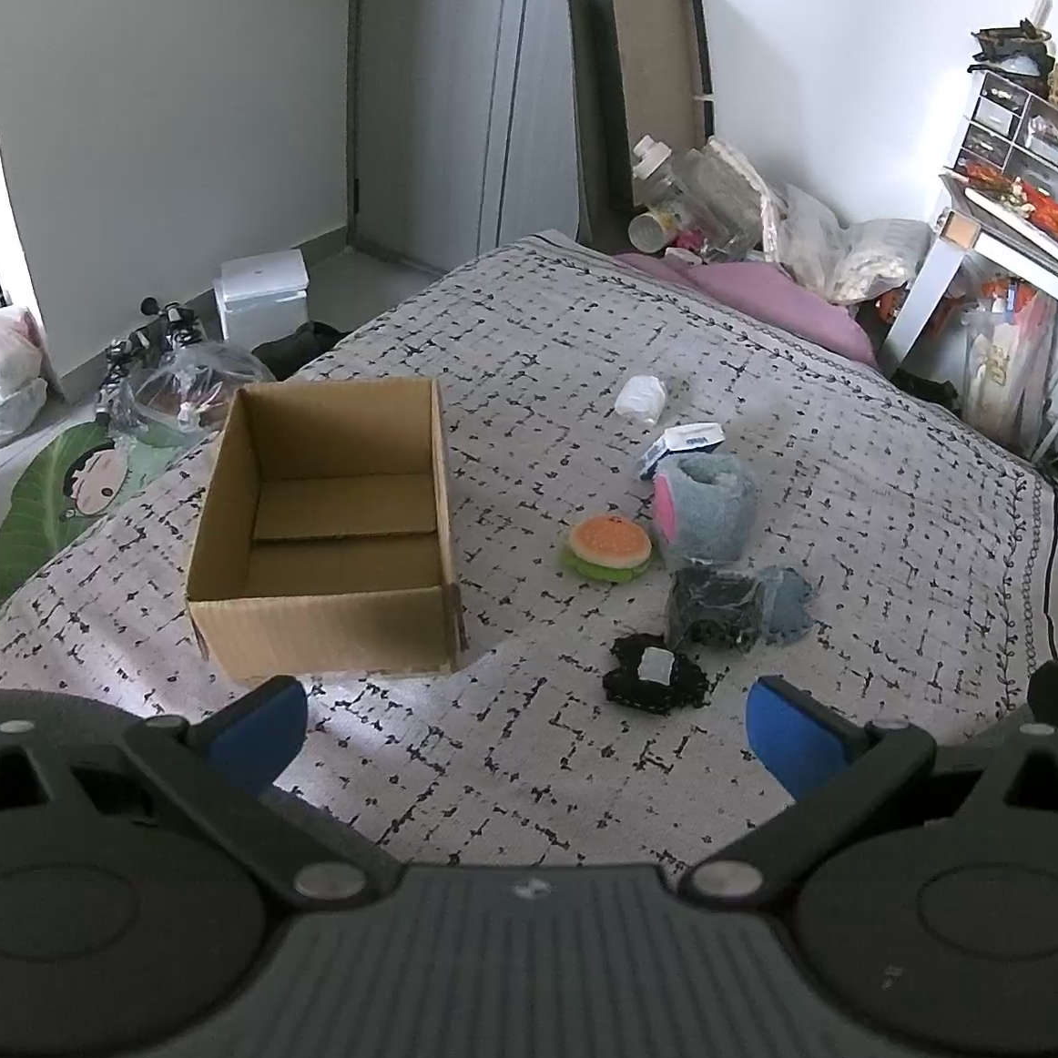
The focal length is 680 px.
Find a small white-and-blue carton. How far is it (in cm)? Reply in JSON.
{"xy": [683, 446], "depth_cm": 50.7}
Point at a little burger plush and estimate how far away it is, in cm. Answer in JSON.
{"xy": [610, 546], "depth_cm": 47.2}
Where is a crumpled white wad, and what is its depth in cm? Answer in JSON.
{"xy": [642, 398], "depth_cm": 59.8}
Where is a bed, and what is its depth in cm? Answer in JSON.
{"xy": [856, 460], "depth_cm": 59.6}
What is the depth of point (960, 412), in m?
0.994
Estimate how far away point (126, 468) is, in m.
1.096
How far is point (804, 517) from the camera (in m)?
0.536
